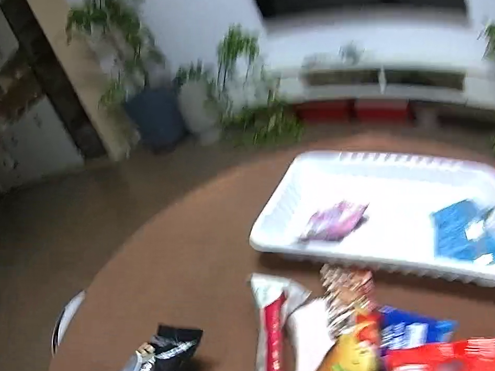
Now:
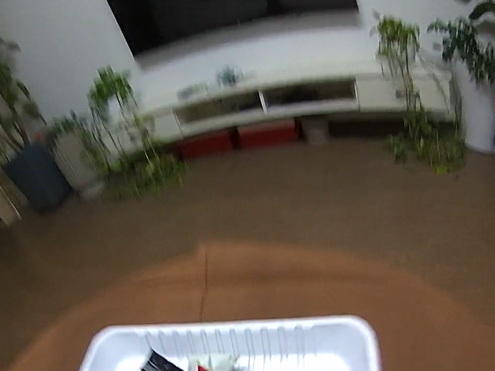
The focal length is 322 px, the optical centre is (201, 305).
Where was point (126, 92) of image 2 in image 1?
[253, 51]
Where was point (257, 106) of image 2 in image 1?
[374, 83]
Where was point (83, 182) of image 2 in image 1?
[202, 128]
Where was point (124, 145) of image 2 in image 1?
[247, 99]
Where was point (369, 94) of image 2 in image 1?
[476, 90]
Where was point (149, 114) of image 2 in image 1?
[276, 73]
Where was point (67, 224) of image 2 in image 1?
[182, 163]
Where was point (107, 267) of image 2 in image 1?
hidden
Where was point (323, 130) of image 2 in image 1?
[432, 116]
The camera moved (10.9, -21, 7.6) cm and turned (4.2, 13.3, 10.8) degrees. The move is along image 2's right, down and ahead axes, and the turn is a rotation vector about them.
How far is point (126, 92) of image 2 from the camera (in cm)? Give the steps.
In image 1: (253, 51)
Lens distortion: too large to triangulate
Depth by eye ≈ 160.1 cm
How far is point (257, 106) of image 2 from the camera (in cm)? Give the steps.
In image 1: (374, 83)
Lens distortion: too large to triangulate
Depth by eye ≈ 154.8 cm
